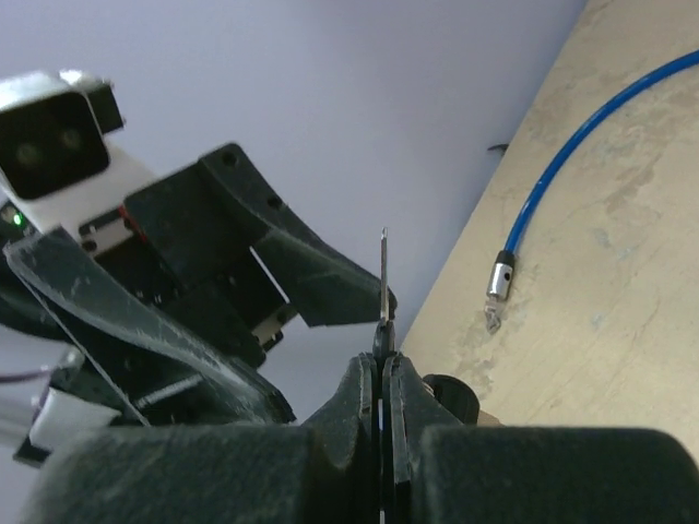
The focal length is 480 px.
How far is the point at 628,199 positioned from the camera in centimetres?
45.3

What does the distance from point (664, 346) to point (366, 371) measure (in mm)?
340

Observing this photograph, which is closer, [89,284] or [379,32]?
[89,284]

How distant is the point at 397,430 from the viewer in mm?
82

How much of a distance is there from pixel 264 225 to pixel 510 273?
42.2cm

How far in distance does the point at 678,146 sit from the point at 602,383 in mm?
237

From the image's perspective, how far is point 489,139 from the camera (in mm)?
756

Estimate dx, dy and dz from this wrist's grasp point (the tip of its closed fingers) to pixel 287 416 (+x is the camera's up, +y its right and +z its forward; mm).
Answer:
(-23, -31, 11)

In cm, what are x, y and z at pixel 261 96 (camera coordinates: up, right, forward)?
(23.3, -12.2, 68.2)

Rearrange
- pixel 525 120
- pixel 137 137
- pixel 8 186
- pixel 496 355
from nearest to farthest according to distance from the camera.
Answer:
pixel 8 186, pixel 496 355, pixel 137 137, pixel 525 120

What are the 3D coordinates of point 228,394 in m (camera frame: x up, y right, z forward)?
(-0.047, -0.043, 0.172)

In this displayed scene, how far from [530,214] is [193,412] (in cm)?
50.6

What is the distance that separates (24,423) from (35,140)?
0.652 metres

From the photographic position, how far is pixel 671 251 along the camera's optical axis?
38.3 centimetres

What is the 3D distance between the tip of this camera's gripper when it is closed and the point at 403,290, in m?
0.643

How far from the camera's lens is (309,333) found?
78.3cm

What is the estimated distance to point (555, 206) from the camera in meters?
0.555

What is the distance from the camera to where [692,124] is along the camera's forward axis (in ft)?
1.378

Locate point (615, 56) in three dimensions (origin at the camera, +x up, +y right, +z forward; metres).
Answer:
(0.263, 0.339, 0.577)

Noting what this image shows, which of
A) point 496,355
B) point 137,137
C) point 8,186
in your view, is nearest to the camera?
point 8,186

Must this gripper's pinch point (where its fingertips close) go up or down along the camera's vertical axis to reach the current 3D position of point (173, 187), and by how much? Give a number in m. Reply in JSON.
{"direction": "up", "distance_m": 0.062}

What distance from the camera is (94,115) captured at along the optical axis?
0.715 feet

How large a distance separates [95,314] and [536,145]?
62.3 centimetres

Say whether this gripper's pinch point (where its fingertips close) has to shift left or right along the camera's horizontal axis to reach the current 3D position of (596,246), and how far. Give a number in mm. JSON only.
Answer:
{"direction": "right", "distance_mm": 243}

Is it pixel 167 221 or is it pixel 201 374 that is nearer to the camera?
pixel 201 374

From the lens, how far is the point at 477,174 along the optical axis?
766 millimetres

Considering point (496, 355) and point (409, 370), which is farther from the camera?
point (496, 355)
